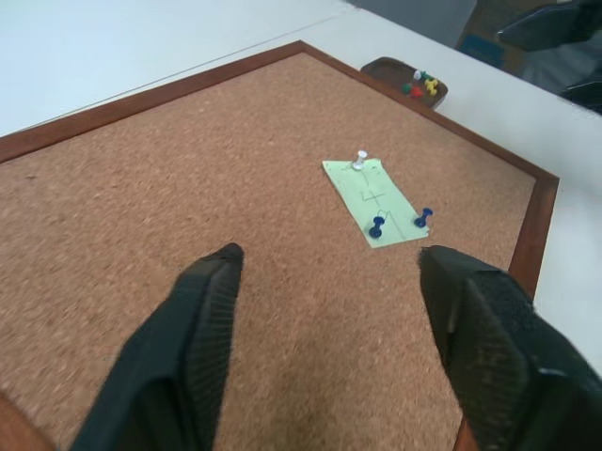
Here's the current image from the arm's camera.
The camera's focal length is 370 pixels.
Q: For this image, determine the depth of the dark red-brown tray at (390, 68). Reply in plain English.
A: It's roughly 0.423 metres from the lens.
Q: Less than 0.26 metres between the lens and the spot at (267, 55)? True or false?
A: false
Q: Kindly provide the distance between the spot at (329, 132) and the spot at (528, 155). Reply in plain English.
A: They're about 0.220 metres apart.
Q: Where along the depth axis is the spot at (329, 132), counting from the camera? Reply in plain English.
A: Its depth is about 0.296 metres.
